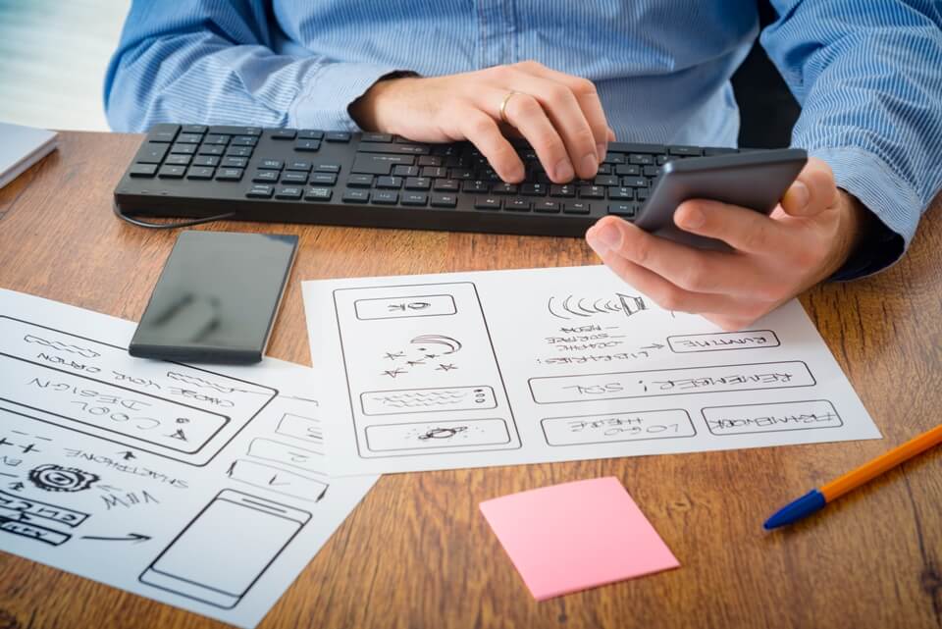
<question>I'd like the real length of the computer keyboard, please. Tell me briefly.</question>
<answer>0.376 meters, roughly.</answer>
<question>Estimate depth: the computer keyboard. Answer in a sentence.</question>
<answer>The computer keyboard sits about 0.746 meters away.</answer>
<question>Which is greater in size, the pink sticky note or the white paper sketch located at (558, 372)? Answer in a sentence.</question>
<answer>The bigger one is the white paper sketch.</answer>
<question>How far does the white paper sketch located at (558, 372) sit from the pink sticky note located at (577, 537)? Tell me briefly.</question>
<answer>Approximately 0.104 meters.</answer>
